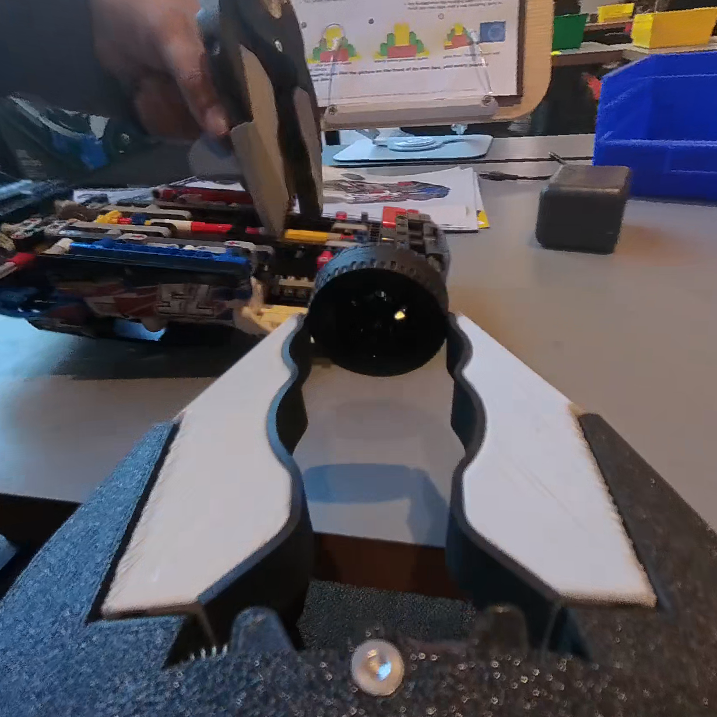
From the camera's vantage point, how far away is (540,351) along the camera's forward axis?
250 millimetres

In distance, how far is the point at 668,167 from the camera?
41.2 centimetres

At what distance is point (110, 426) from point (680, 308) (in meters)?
0.322

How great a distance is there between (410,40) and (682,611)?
0.684 m

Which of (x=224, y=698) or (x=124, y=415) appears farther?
(x=124, y=415)

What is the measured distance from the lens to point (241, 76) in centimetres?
25.2

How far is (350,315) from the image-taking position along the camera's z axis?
0.137m

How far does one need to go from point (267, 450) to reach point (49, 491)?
6.57 inches

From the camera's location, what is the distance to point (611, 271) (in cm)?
32.0

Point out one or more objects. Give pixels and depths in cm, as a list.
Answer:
- black wheel (377,316): 13.7 cm

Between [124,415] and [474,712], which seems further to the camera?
[124,415]

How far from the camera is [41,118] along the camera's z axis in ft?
2.137

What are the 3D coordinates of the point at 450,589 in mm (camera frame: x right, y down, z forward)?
(35, 85, 169)

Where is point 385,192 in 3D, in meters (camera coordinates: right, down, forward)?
(0.032, -0.183, 0.522)

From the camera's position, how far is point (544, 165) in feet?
1.903

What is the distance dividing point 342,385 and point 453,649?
13.0cm

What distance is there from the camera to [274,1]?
28.5cm
